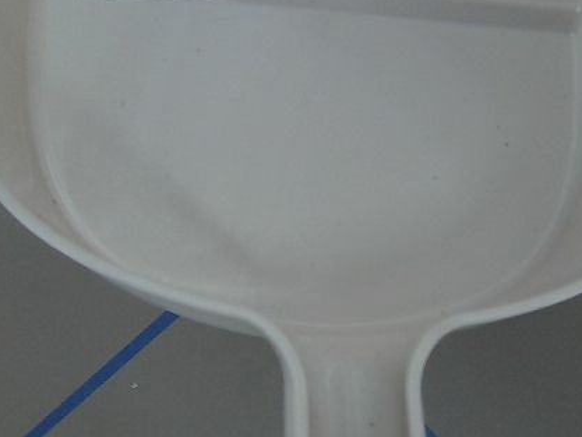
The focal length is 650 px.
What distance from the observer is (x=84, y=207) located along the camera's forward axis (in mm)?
201

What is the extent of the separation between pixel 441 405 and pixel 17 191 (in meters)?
0.344

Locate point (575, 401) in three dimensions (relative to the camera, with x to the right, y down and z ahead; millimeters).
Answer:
(186, 120, 416)

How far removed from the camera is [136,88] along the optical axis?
0.221 metres

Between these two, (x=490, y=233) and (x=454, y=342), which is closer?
(x=490, y=233)

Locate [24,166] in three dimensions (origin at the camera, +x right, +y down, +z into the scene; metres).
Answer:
(-0.078, -0.015, 0.192)

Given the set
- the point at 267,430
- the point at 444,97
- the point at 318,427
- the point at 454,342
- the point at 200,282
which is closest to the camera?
the point at 318,427

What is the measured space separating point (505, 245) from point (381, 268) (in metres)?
0.042

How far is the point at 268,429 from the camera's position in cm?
47.2

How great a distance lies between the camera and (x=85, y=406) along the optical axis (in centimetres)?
50.3

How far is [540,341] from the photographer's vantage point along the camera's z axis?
1.356 ft

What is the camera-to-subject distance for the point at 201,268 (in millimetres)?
201

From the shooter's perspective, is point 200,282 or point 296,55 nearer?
point 200,282

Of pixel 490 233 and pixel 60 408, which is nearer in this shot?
pixel 490 233

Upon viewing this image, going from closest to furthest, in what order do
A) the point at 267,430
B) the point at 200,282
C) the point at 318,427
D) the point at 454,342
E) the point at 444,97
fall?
the point at 318,427 < the point at 200,282 < the point at 444,97 < the point at 454,342 < the point at 267,430

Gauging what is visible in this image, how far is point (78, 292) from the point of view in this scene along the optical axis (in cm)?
48.2

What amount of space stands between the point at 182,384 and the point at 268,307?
0.308 m

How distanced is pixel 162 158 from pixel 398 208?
0.259 ft

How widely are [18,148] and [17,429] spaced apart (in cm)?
40.5

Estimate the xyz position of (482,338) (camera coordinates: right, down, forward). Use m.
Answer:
(0.126, 0.079, 0.421)

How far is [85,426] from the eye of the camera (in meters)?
0.507

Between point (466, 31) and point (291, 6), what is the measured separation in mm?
64

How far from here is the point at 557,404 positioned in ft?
1.376
